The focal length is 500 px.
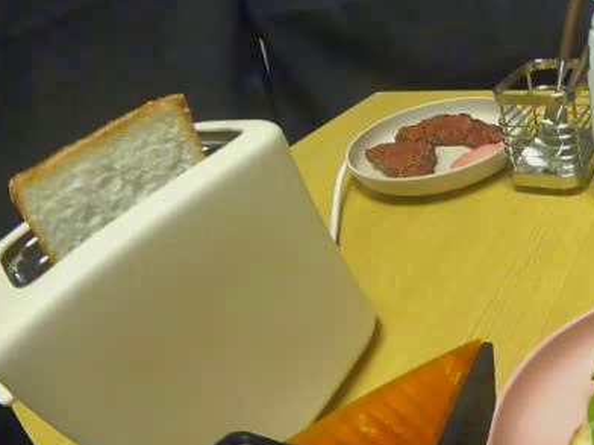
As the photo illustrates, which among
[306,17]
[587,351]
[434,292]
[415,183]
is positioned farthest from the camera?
[306,17]

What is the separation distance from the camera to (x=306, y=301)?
0.28 meters

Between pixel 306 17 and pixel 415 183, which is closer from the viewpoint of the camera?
pixel 415 183

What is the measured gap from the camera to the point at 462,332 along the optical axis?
316 mm

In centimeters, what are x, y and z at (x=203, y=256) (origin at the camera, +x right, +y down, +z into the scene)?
(-4.6, 1.9, 23.3)

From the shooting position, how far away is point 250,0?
1.00 metres

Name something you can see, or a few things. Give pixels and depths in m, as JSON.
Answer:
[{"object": "round pink plate", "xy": [543, 435], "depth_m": 0.202}, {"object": "smooth cream toaster", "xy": [178, 311], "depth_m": 0.226}]

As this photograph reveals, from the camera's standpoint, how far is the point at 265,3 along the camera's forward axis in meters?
0.97

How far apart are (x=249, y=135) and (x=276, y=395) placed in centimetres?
15.7

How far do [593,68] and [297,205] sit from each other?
0.24 metres

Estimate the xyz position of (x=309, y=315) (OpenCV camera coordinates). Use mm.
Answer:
(4, 60, 286)

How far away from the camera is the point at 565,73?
393 millimetres

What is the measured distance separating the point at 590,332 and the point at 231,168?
0.685 feet

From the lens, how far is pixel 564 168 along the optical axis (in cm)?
38.3

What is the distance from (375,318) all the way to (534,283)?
0.12 metres

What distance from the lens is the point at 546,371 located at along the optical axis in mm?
225

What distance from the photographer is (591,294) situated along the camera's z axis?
11.35 inches

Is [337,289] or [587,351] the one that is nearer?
[587,351]
